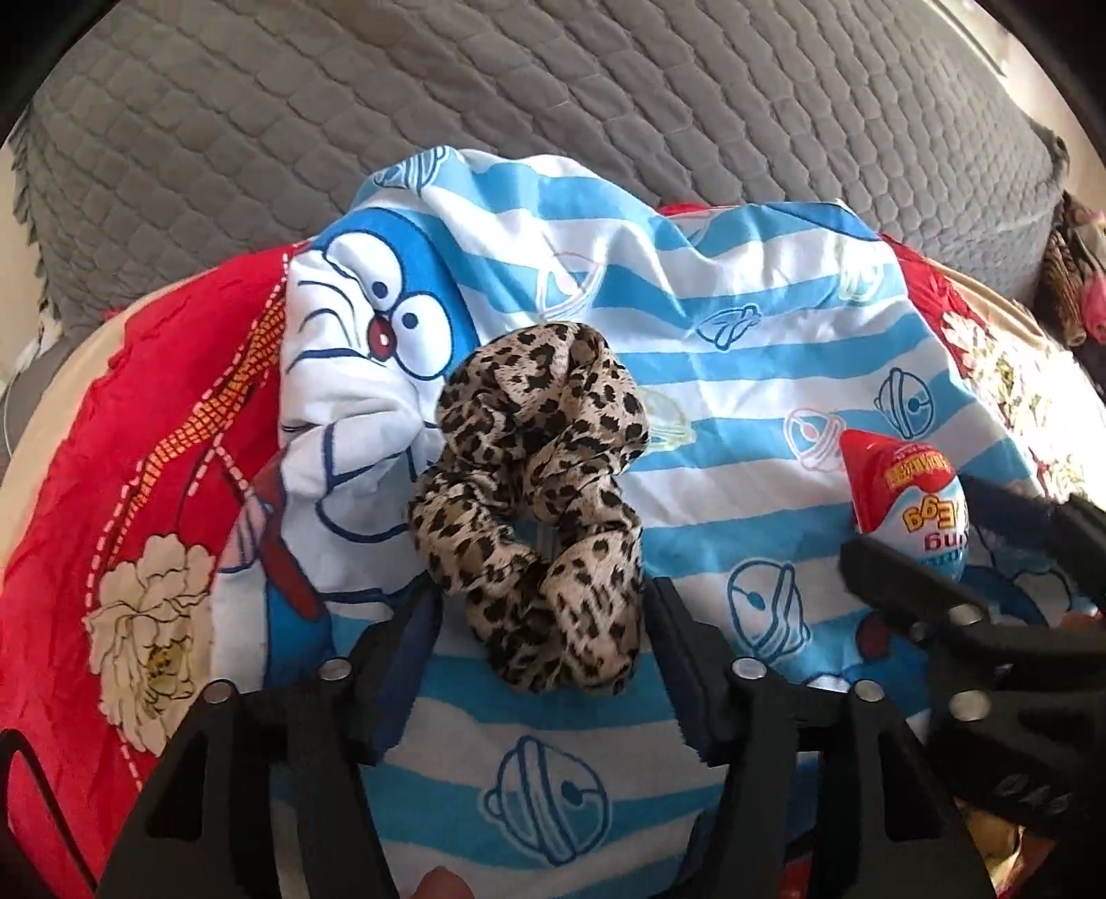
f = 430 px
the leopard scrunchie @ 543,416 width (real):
6.0cm
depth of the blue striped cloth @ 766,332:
18.5cm
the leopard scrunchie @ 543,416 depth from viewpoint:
11.6cm
